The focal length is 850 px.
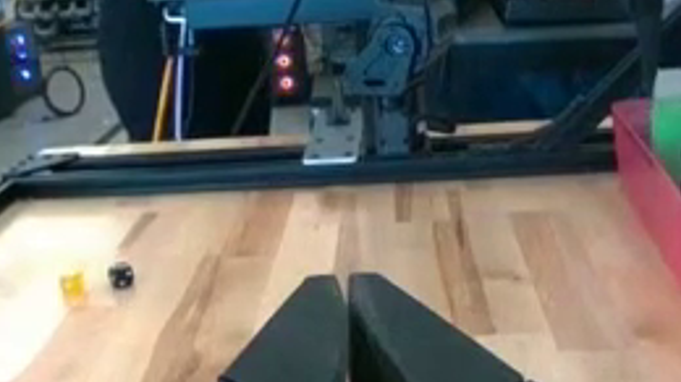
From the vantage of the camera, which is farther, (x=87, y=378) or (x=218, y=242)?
(x=218, y=242)

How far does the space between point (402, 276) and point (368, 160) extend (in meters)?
0.212

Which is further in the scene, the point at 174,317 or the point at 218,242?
the point at 218,242

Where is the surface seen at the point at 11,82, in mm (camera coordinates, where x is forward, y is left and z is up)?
(4462, 1793, 591)

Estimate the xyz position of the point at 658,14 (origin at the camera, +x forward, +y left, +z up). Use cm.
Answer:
(62.8, -22.8, 12.8)

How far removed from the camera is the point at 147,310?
55.9 cm

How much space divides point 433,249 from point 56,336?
0.886 feet

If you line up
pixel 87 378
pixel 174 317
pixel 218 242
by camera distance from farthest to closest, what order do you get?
pixel 218 242, pixel 174 317, pixel 87 378

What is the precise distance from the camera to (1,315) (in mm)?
563

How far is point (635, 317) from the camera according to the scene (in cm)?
51.3

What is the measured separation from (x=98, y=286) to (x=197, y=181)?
0.206m

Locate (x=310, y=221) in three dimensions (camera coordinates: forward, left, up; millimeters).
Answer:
(693, 26, -24)

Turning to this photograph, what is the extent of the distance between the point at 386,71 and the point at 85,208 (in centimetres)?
29.9

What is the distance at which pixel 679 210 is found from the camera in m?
0.521

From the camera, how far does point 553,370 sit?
1.526 feet

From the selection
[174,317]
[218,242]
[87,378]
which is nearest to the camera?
[87,378]

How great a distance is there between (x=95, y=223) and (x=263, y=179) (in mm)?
156

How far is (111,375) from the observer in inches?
19.09

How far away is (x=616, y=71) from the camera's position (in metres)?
0.766

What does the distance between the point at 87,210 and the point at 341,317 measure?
703 mm

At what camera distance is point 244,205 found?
74.3 cm

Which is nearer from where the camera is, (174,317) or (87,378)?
(87,378)

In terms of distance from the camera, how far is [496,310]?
20.99 inches
